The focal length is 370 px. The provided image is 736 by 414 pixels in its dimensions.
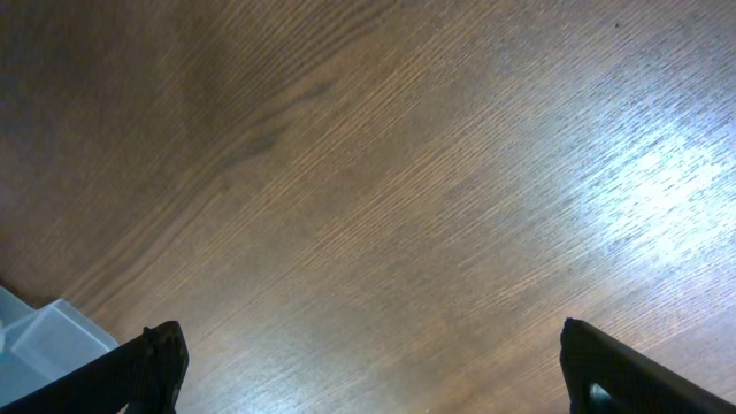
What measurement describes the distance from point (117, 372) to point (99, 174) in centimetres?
23.8

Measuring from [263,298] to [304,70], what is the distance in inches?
6.53

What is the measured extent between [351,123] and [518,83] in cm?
10.0

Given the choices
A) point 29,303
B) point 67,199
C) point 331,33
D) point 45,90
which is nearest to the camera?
point 331,33

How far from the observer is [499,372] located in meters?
0.281

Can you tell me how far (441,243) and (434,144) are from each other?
0.067 metres

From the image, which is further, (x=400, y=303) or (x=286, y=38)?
(x=400, y=303)

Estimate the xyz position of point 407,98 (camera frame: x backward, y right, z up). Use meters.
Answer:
(-0.222, 0.026, 0.064)

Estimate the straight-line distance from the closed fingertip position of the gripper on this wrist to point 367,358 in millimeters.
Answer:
212

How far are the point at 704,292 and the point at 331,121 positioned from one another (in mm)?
268

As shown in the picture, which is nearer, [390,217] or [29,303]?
[390,217]

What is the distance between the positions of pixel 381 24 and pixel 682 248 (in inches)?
9.23

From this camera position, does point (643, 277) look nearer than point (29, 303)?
Yes

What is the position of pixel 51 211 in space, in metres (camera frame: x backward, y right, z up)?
(-0.274, -0.233, -0.004)

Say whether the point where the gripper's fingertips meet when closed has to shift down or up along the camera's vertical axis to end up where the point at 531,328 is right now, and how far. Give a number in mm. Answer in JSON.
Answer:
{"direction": "down", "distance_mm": 53}

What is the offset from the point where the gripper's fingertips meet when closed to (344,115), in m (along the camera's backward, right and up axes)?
(-0.135, -0.012, 0.090)

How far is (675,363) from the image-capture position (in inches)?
10.37

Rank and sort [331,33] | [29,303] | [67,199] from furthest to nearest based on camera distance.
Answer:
[29,303]
[67,199]
[331,33]

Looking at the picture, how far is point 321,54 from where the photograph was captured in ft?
0.719

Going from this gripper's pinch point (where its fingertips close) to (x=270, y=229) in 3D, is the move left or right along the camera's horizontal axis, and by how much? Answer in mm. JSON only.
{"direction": "left", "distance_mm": 65}

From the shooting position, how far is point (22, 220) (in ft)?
0.916

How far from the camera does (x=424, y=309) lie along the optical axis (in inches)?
10.62

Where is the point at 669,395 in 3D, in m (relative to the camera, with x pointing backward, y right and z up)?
(-0.061, 0.050, -0.031)

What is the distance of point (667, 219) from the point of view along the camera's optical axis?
230 millimetres

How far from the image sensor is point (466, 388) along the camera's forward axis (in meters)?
0.290

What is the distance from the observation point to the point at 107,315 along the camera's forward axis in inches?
11.88

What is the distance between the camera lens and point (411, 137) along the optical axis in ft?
0.755
